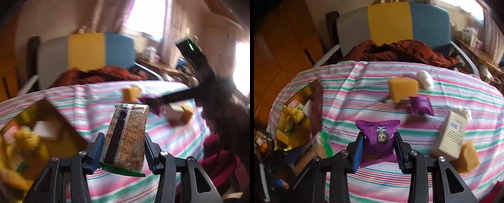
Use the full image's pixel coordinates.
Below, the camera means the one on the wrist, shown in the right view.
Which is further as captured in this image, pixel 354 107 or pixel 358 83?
pixel 358 83

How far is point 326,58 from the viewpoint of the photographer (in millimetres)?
709

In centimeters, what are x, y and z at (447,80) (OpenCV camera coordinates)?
(26.3, -11.1, 28.4)

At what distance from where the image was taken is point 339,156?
0.071m

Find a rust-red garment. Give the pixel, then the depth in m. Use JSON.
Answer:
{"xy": [399, 51], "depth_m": 0.422}

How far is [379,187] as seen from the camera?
155mm

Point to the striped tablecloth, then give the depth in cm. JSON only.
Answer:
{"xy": [363, 97], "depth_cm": 29.4}

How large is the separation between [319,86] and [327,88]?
3.8 centimetres

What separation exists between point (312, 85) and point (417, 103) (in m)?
0.417

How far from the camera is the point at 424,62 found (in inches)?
14.74

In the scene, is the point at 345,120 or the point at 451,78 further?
the point at 451,78

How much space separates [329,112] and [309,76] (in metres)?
0.447

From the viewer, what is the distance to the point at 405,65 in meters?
0.357

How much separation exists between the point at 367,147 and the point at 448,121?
171mm

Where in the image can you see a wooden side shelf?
(477, 53)

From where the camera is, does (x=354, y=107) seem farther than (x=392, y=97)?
Yes

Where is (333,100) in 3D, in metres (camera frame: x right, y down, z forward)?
(-0.155, -0.032, 0.309)

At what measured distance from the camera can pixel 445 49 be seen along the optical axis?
1.951ft

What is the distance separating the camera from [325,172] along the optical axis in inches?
2.49

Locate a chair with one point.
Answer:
(393, 22)

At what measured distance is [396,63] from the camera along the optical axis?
0.373 metres
